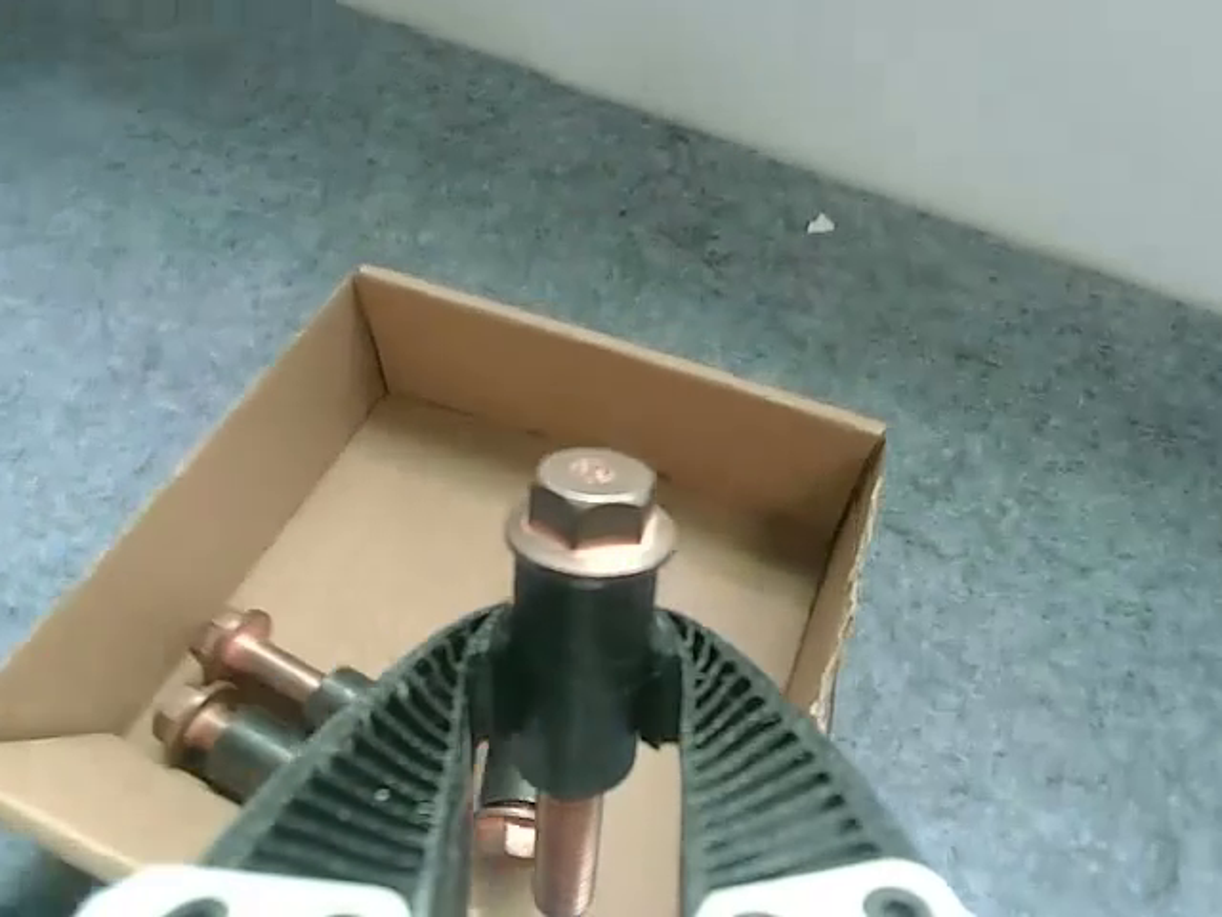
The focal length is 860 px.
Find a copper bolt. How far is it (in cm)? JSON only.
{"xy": [235, 648], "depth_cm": 21.1}
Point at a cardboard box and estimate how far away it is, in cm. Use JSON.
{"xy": [346, 501], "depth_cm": 25.3}
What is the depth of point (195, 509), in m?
0.207
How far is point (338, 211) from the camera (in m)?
0.335
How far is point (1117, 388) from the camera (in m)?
0.296
